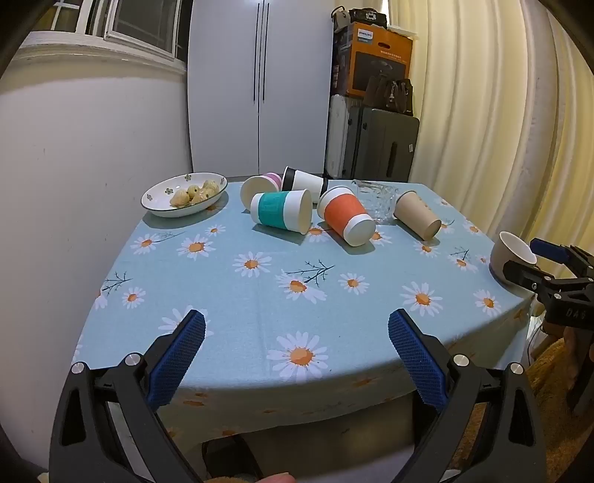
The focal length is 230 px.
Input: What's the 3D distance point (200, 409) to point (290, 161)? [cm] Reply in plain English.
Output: The direct distance between point (200, 409) and point (290, 161) works out to 165.8 cm.
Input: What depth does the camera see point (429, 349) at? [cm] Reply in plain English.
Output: The range from the camera to point (429, 349) is 7.1 cm.
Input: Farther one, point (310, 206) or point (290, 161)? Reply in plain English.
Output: Between point (310, 206) and point (290, 161), the greater distance from the camera belongs to point (290, 161).
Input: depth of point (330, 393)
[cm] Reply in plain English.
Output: Looking through the camera, point (330, 393) is about 21.7 cm away.
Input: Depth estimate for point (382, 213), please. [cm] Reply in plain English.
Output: Point (382, 213) appears at a camera distance of 43.6 cm.
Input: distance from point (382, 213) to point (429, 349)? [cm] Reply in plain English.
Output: As the crow flies, point (382, 213) to point (429, 349) is 39.9 cm.
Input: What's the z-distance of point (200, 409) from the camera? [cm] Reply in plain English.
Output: The estimated depth of point (200, 409) from the camera is 19.7 cm.
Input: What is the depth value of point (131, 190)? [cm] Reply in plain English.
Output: Point (131, 190) is at a depth of 72.3 cm.
